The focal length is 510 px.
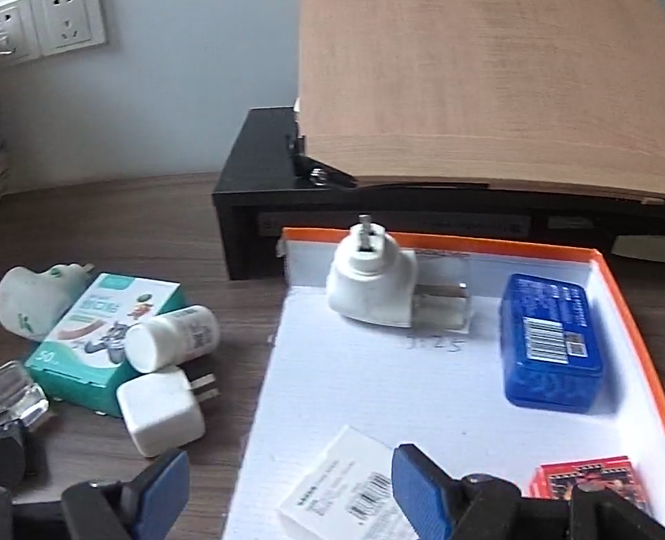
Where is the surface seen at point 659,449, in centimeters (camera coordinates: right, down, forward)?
(17.2, 8.5, 21.3)

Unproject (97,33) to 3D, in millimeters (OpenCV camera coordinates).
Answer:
(-243, -264, 469)

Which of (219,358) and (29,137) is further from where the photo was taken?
(29,137)

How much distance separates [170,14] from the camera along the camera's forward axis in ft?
1.532

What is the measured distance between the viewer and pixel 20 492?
0.233 meters

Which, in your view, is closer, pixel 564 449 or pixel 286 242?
pixel 564 449

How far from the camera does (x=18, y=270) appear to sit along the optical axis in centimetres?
32.1

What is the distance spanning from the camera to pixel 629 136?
0.356 metres

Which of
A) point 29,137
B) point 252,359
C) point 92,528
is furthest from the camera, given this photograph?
point 29,137

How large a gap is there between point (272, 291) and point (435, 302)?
123mm

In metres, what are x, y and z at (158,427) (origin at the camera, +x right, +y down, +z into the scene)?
(-0.091, 0.082, 0.250)

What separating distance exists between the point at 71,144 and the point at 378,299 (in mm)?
444

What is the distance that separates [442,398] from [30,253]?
0.402m

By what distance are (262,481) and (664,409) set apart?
0.216 meters

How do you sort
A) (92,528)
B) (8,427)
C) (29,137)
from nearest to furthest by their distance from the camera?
(92,528), (8,427), (29,137)

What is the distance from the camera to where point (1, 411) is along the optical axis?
0.827 ft

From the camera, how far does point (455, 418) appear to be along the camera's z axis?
276 millimetres

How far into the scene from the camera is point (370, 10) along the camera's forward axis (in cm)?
40.0

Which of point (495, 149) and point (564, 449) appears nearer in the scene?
point (564, 449)

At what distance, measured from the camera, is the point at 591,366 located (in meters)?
0.263

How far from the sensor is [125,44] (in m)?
0.481

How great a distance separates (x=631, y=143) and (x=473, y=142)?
145 millimetres

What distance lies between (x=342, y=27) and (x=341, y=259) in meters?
0.213
